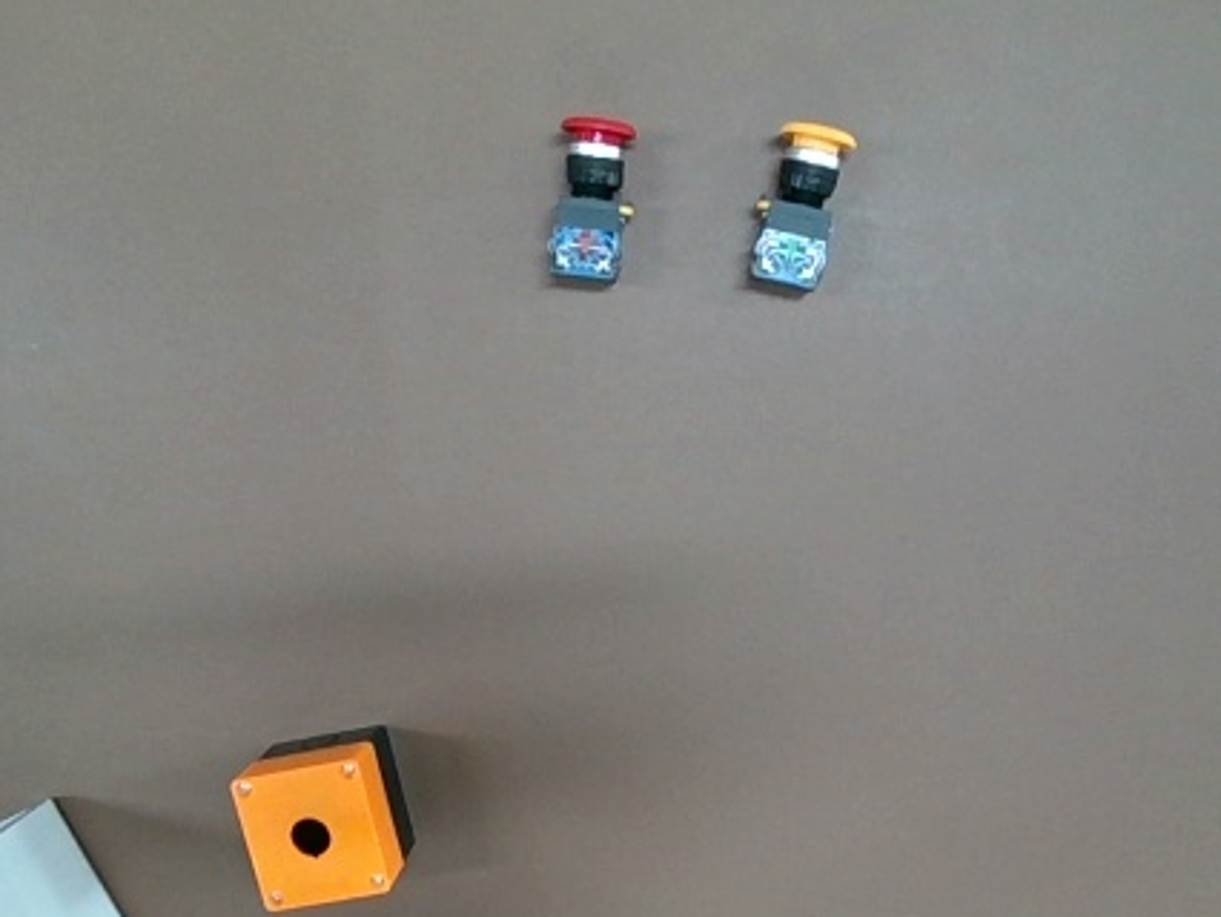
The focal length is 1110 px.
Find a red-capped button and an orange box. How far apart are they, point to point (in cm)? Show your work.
Red-capped button: pixel (583, 127), depth ≈ 54.8 cm
Orange box: pixel (322, 815), depth ≈ 59.2 cm
Difference across the image ≈ 37.6 cm
Depth difference = 59.2 - 54.8 = 4.4 cm
Distance = sqrt(difference across the image^2 + depth difference^2) = sqrt(37.6^2 + 4.4^2) = 37.9 cm
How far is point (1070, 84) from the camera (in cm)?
55.9
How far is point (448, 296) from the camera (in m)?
0.59
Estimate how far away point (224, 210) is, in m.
0.59
